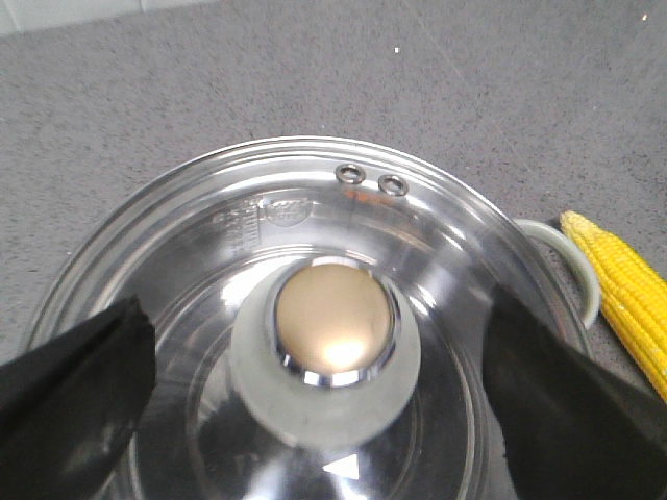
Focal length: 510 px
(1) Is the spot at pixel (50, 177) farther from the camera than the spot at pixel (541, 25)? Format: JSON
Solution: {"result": false}
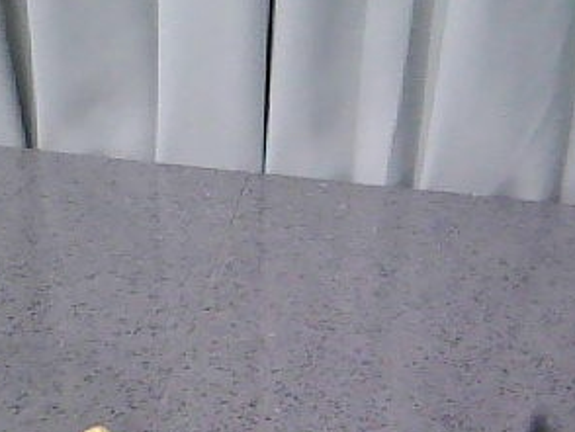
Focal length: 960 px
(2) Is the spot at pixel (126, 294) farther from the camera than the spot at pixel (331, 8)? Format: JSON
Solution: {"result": false}
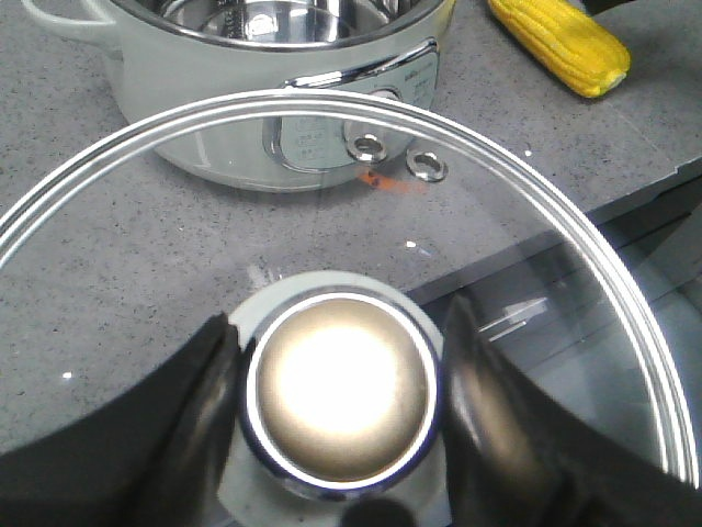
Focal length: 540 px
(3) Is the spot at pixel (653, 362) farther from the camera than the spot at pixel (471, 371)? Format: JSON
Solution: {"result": true}
